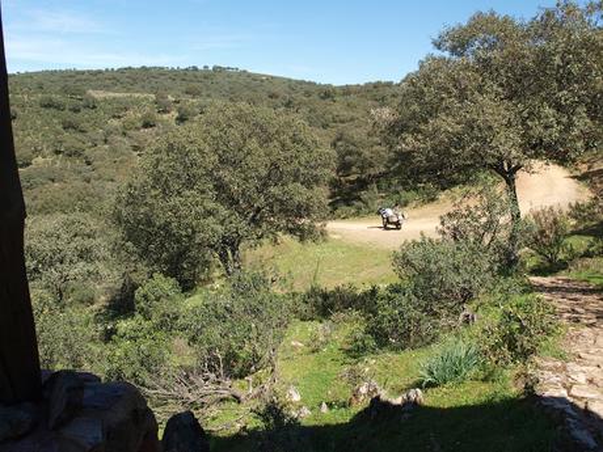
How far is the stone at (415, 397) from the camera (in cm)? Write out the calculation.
Edges: (404, 396), (424, 396)
True size ≈ 25.8 cm
Apparent size = 424 − 404 = 20 px
Focal length ≈ 590 px
Depth = focal length × true size / apparent size = 590 × 25.8 / 20 = 761.1 cm
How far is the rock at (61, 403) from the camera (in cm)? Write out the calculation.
Edges: (60, 370), (60, 426)
True size ≈ 28.6 cm
Apparent size = 426 − 370 = 56 px
Depth = focal length × true size / apparent size = 590 × 28.6 / 56 = 301.3 cm
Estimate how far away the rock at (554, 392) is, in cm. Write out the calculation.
Edges: (541, 392), (567, 393)
True size ≈ 29.6 cm
Apparent size = √((567 − 541)² + (393 − 392)²) = 26 px
Depth = focal length × true size / apparent size = 590 × 29.6 / 26 = 671.7 cm
